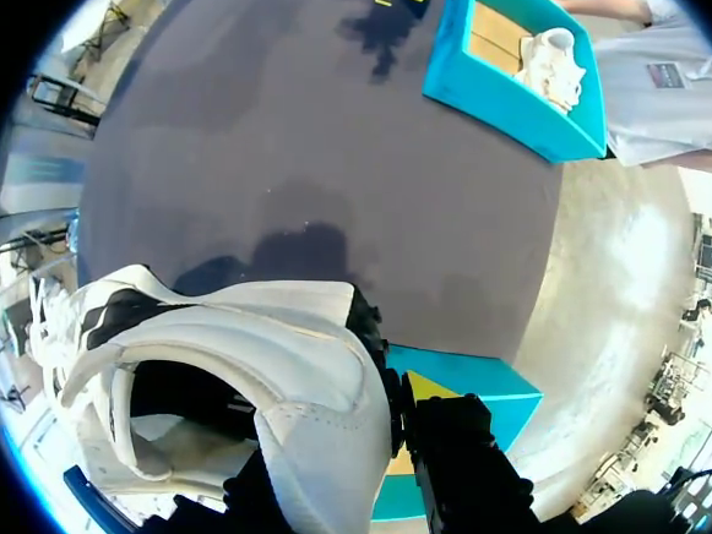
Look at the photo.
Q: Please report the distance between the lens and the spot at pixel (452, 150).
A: 0.356m
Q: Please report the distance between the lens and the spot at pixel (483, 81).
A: 0.242m
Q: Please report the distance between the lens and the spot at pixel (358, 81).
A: 0.323m
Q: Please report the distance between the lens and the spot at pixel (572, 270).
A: 1.356m
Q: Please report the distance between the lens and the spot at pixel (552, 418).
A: 1.656m
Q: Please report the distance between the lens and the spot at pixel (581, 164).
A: 1.209m
